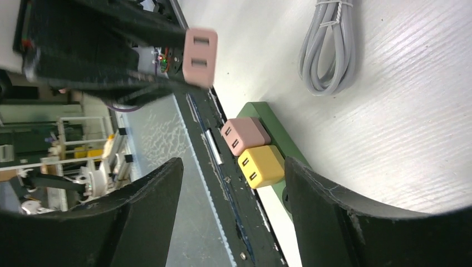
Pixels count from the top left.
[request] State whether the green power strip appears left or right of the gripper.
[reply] Right.
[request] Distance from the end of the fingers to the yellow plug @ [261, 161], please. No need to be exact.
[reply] 4 in.
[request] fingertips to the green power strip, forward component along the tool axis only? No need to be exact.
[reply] 5 in.
